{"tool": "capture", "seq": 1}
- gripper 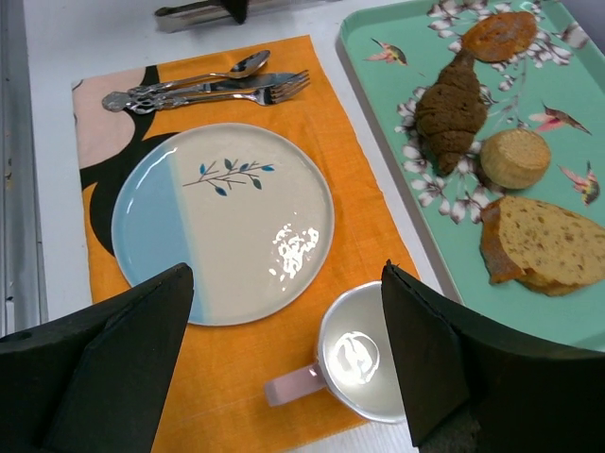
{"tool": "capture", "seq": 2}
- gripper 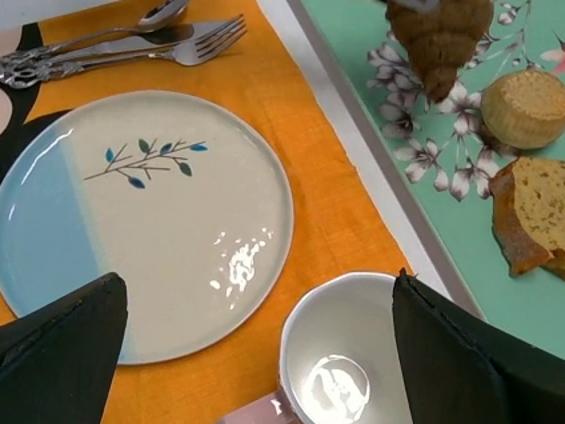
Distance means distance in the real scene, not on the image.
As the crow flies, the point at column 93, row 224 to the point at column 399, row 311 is 27.6 cm.
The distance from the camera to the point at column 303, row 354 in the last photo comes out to 30.6 cm.
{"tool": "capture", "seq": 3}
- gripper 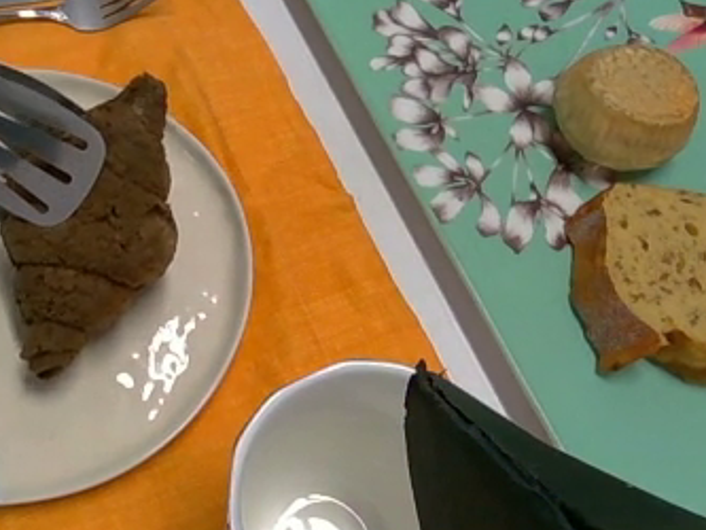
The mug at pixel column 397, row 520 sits 31.5 cm from the camera.
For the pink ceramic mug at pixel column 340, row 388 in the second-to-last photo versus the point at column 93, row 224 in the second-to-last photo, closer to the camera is the pink ceramic mug at pixel column 340, row 388 in the second-to-last photo.
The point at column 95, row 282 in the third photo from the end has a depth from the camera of 33.0 cm.
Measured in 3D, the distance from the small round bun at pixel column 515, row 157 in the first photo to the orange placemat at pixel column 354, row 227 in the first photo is 17.1 cm.
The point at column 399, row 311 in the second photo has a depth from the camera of 14.1 cm.
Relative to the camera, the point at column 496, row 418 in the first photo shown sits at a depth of 6.4 cm.
